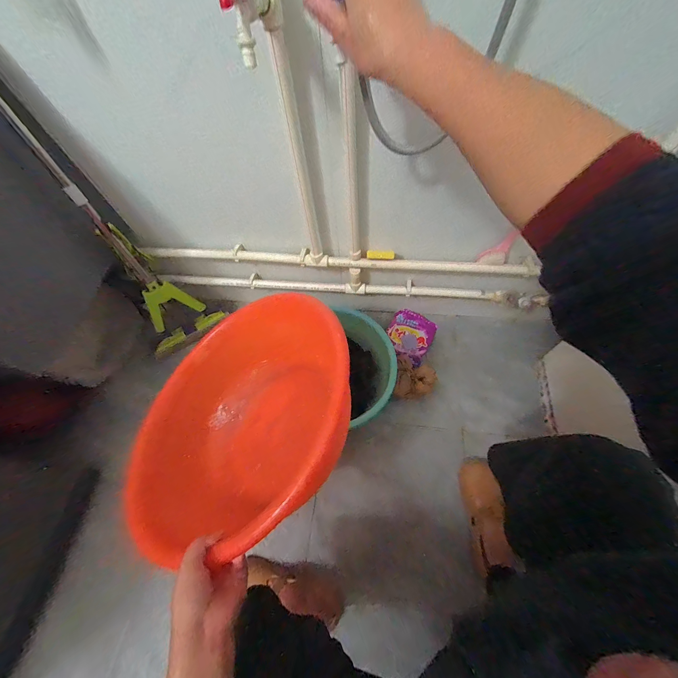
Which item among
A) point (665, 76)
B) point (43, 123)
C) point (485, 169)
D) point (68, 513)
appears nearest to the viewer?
point (485, 169)

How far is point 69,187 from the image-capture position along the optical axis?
584 millimetres

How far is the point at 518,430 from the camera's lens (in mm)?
781

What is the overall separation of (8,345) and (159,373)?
349 mm

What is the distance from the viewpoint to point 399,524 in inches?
27.13

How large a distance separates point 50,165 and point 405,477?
102.6 cm

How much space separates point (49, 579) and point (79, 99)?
39.47 inches

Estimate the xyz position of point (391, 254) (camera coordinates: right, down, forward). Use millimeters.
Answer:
(134, -213, 724)

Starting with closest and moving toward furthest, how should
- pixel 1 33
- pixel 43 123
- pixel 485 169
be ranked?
pixel 485 169
pixel 1 33
pixel 43 123

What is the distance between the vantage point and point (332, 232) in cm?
71.1

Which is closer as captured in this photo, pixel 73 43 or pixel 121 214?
pixel 73 43

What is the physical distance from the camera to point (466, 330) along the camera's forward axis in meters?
0.903

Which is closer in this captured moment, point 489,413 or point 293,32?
point 293,32

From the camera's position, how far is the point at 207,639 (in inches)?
10.88

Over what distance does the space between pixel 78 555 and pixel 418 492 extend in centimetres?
83.6

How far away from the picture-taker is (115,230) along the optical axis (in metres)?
0.690

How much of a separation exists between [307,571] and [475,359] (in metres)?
0.703

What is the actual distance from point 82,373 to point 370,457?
82.3 centimetres

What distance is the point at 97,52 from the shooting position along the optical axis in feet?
1.509

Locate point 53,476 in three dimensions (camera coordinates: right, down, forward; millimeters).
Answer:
(-707, 342, 710)

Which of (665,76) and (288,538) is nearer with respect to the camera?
(665,76)

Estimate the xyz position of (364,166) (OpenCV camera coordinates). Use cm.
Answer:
(5.0, -34.0, 56.4)

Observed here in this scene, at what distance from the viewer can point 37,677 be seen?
560 millimetres
